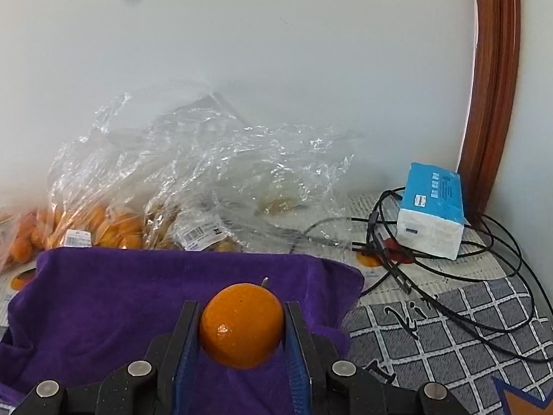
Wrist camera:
<question>The large orange @ [242, 321] width?</question>
<answer>approximately 28 mm</answer>
